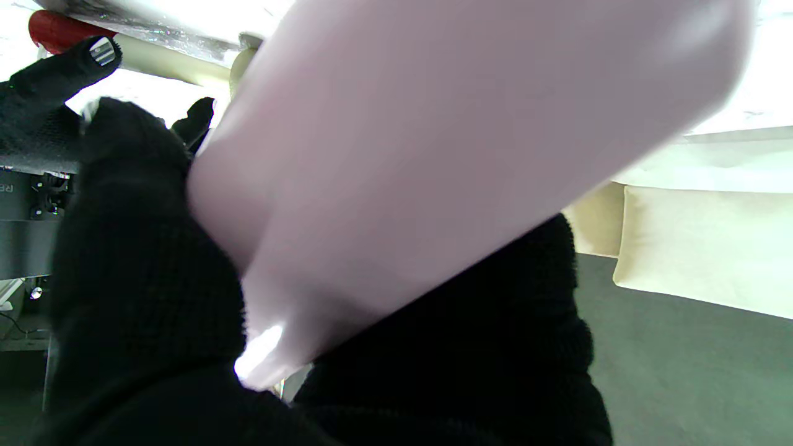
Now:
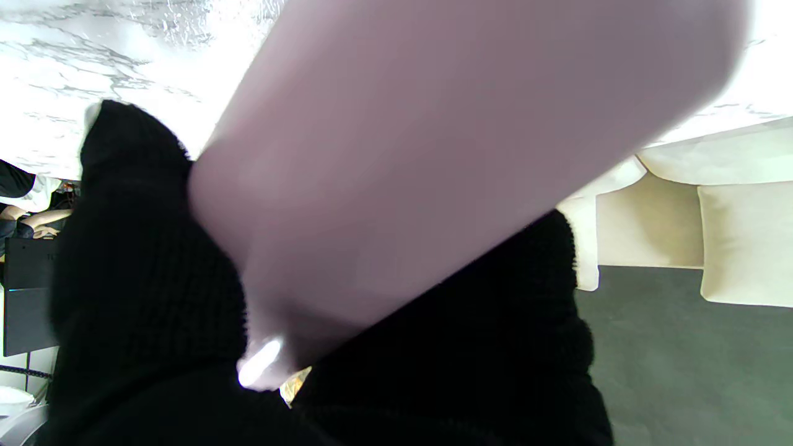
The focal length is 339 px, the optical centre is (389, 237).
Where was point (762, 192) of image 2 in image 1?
[674, 197]
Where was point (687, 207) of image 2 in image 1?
[614, 204]
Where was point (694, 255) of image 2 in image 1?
[613, 246]
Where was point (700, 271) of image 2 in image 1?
[615, 260]
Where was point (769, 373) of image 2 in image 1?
[655, 349]
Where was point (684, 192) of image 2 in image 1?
[614, 190]
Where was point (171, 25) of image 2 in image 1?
out of view
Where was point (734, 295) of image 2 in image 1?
[639, 282]
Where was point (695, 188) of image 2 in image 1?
[622, 187]
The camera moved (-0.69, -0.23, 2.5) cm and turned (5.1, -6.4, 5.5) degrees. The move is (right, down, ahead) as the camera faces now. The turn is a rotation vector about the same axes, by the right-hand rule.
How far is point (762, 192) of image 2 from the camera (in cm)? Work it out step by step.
Match in image 1: (674, 197)
Lens distortion: too large to triangulate
Estimated depth ≈ 38.6 cm
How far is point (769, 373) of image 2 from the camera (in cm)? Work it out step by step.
Match in image 1: (655, 349)
Lens distortion: too large to triangulate
Estimated depth ≈ 37.9 cm
